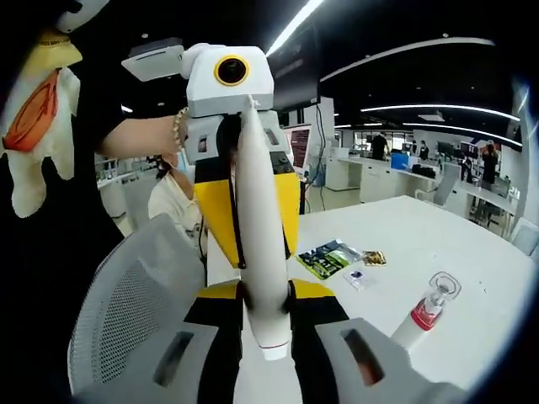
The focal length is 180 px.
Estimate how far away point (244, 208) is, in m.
0.085
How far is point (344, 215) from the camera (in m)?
0.687
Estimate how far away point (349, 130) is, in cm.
496.8
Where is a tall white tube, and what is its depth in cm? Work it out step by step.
Pixel: (264, 277)
Opposite edges: (240, 230), (281, 226)
Size in the image = sqrt((281 - 240)**2 + (230 - 226)**2) = 41 px
Actual size ~ 2.0 cm
Distance = focal length * actual size / size in the image = 180 * 2.0 / 41 = 8.8 cm
